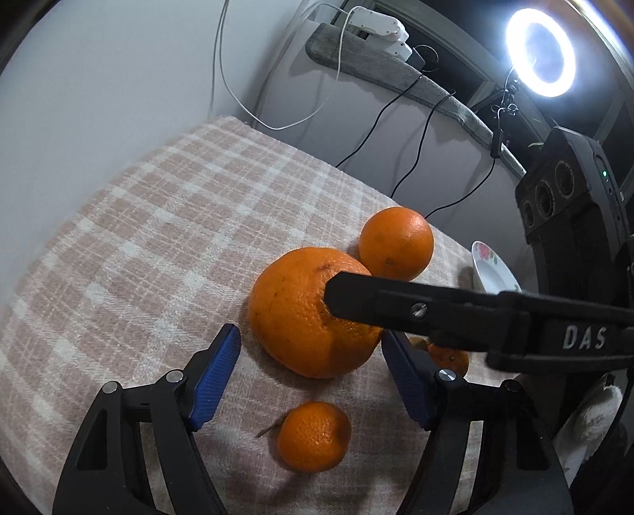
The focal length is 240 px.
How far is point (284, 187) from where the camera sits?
0.231 m

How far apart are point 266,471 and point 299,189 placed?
0.770 ft

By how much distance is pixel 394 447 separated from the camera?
11.7cm

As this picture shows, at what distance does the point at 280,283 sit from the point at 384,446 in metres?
0.121

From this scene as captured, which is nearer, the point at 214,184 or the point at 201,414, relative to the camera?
the point at 201,414

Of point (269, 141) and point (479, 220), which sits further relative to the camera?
point (479, 220)

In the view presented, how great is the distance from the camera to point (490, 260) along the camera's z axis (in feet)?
1.050

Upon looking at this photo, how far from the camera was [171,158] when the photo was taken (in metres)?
0.188

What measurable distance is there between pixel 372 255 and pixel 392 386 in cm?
9.8

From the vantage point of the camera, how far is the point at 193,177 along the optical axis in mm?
186

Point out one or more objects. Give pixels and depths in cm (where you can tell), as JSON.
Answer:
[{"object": "ring light", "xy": [541, 54]}, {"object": "white flowered plate", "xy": [495, 273], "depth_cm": 31.8}, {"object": "small mandarin", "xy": [315, 436], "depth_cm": 8.3}, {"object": "large orange", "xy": [289, 313], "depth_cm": 10.1}]

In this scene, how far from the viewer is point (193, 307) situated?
0.408 ft

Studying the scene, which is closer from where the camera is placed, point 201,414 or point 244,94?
point 201,414

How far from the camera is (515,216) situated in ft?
1.489

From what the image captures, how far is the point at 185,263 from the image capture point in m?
0.138

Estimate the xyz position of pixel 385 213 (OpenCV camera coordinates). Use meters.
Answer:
(0.058, -0.040, 0.187)

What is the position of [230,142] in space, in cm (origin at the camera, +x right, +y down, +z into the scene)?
(-9.3, -13.9, 24.3)

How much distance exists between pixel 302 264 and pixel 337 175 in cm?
21.3
